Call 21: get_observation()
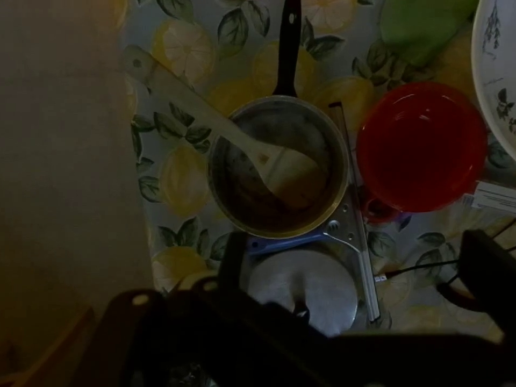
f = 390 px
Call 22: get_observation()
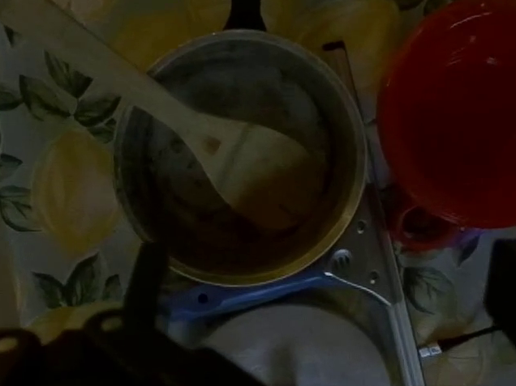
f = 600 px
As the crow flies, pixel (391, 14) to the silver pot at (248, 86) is 110 mm.
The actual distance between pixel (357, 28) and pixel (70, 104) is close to 211 mm.
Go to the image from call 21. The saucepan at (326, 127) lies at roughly 447 mm from the camera.
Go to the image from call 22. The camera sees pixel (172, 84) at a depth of 407 mm.
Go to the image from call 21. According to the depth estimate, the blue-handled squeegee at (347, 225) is 493 mm from the camera.
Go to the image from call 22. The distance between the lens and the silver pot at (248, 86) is 421 mm.
